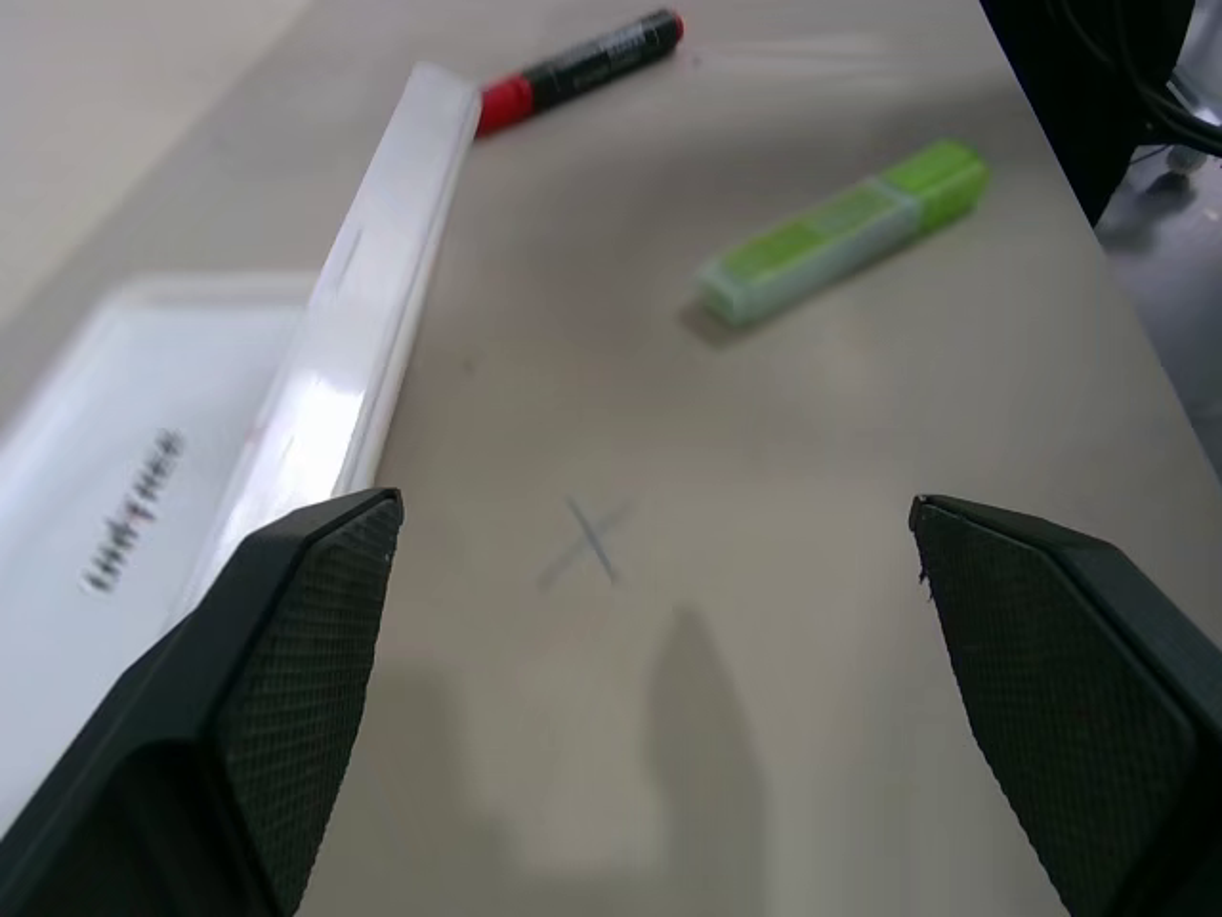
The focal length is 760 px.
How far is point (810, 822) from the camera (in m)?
0.136
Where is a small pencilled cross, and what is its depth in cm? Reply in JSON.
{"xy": [592, 530], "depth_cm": 18.7}
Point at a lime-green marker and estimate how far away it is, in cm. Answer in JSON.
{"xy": [936, 186], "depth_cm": 24.5}
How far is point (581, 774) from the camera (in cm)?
14.9
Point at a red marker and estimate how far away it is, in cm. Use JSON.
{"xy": [642, 42], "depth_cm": 34.5}
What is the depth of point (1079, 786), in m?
0.067
